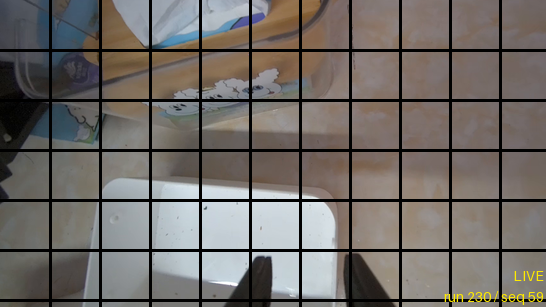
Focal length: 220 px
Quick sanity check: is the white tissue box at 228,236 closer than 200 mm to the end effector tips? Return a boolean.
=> true
